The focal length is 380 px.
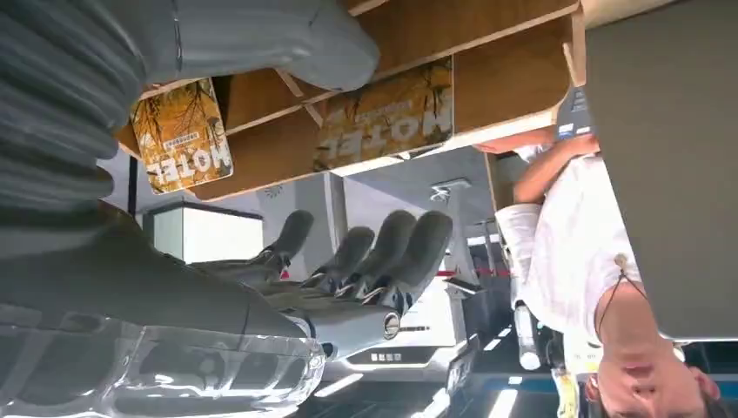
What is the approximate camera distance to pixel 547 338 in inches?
70.22
